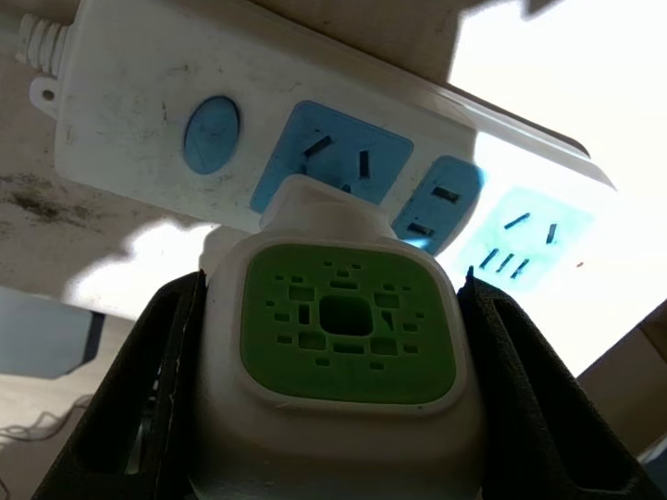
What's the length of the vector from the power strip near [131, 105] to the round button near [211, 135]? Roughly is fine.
0.02 metres

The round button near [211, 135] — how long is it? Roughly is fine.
0.02 metres

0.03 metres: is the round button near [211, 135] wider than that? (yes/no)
no

